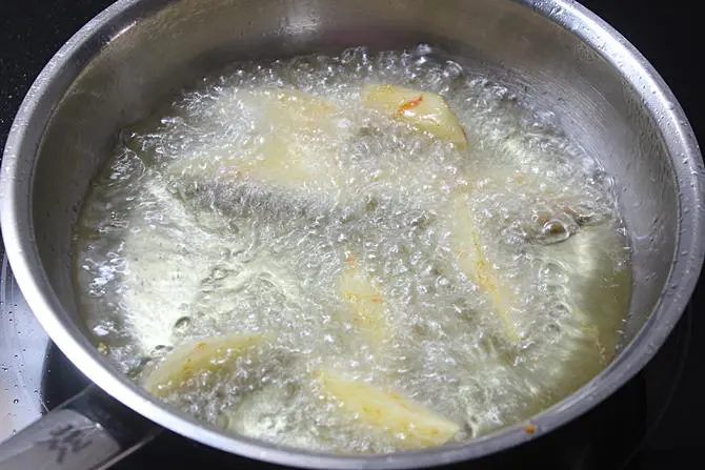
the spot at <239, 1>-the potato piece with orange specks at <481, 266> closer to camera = potato piece with orange specks at <481, 266>
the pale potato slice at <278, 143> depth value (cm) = 44.5
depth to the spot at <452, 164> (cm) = 44.5
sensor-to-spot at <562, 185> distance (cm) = 45.0
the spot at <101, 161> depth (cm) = 45.0
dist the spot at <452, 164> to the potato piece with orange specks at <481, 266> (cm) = 5.1
